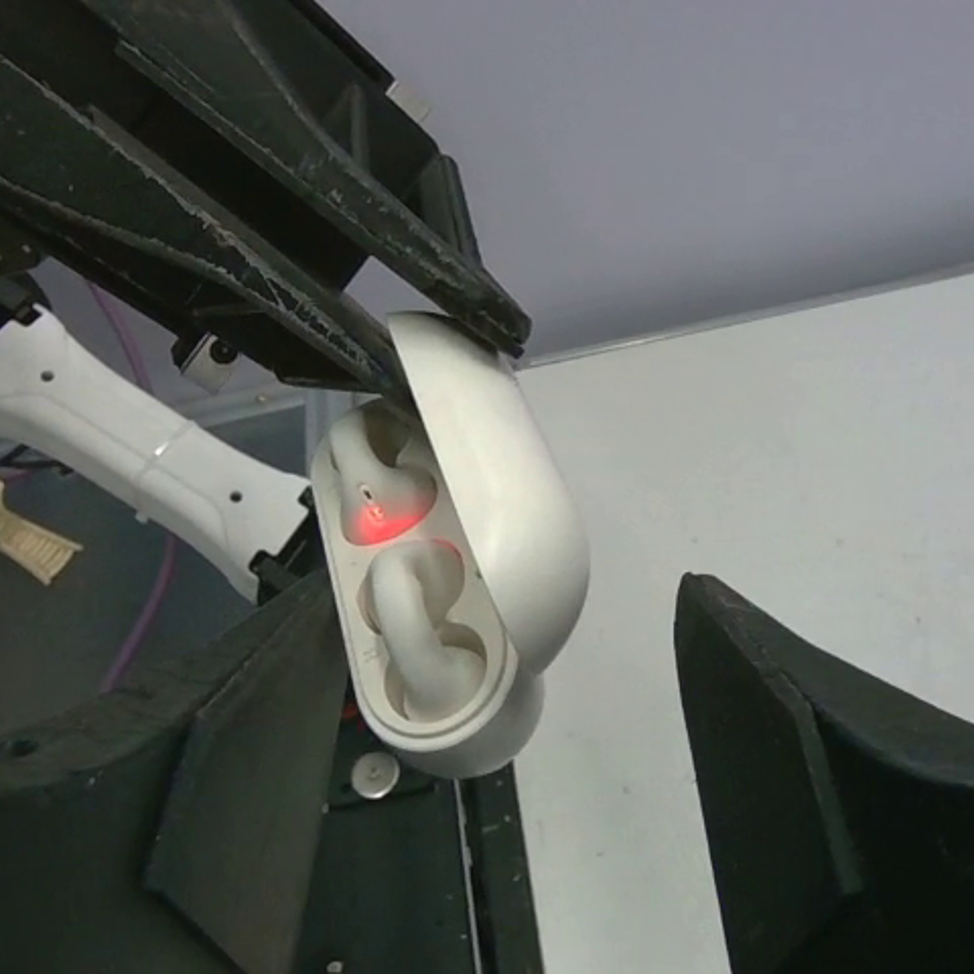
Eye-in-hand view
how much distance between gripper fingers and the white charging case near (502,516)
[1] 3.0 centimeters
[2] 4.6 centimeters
[2] 4.6 centimeters
